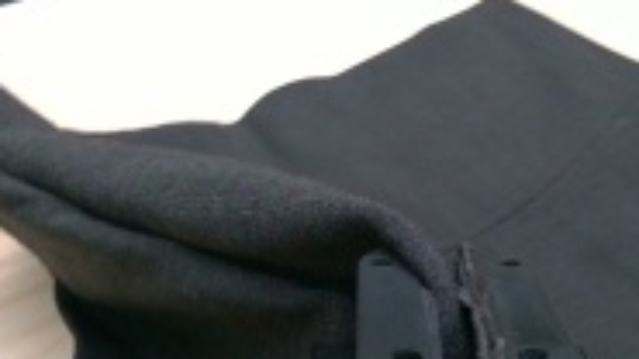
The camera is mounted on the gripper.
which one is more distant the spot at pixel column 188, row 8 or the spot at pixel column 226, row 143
spot at pixel column 188, row 8

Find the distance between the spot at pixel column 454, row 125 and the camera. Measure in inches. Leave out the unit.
14.5

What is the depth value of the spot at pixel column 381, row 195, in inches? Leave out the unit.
13.2

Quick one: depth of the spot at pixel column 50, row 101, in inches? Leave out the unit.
15.2

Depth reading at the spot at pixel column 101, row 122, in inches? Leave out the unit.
14.8

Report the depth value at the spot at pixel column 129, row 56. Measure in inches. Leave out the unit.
16.2

